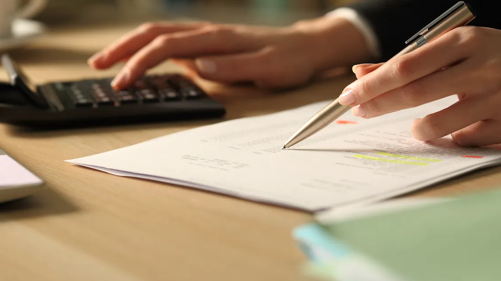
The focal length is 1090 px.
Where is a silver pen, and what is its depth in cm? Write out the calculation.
Position in the image: (411, 44)
Edge pixels: (282, 147), (468, 6)
Apparent span = √((468 - 282)² + (147 - 6)²) = 233 px
True span ≈ 13.9 cm
Distance from the camera = focal length · true span / apparent span = 1090 · 13.9 / 233 = 65.0 cm
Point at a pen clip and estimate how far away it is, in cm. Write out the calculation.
Position in the image: (436, 21)
Edge pixels: (405, 43), (464, 2)
Apparent span = √((464 - 405)² + (43 - 2)²) = 72 px
True span ≈ 4.3 cm
Distance from the camera = focal length · true span / apparent span = 1090 · 4.3 / 72 = 65.1 cm
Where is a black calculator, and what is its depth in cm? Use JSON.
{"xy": [92, 101], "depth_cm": 74.6}
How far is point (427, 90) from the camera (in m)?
0.641
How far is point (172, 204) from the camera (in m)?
0.587
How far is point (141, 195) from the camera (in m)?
0.599
